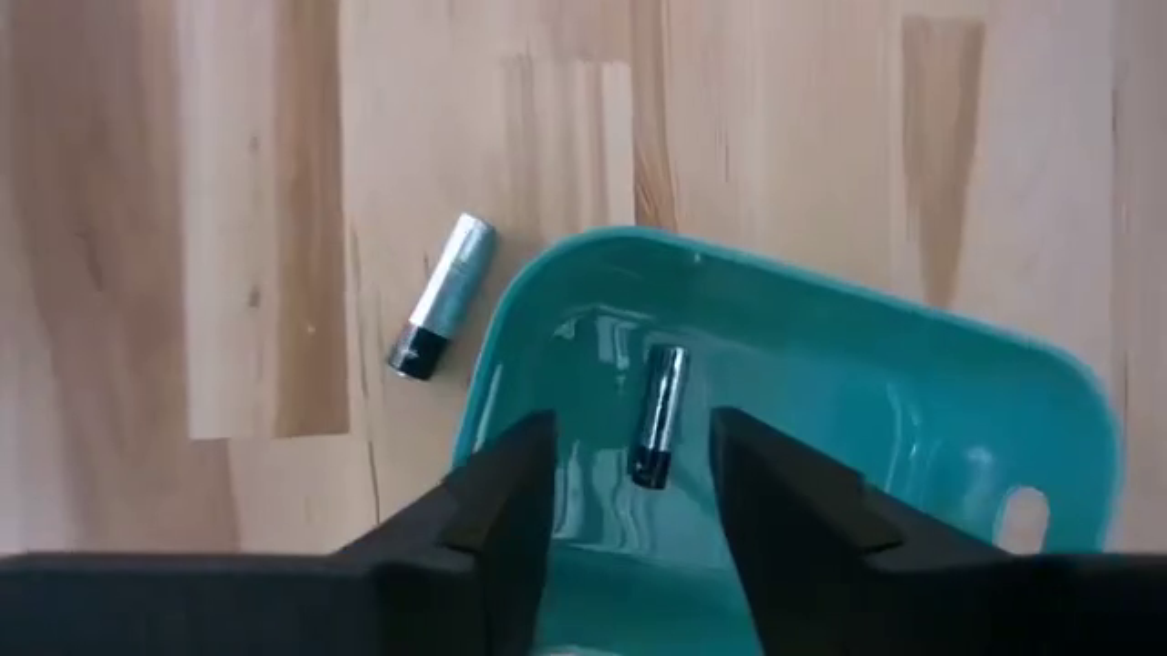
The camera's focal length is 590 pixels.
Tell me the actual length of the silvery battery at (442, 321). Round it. About 2 inches, I think.
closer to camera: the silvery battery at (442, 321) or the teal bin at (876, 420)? That's the silvery battery.
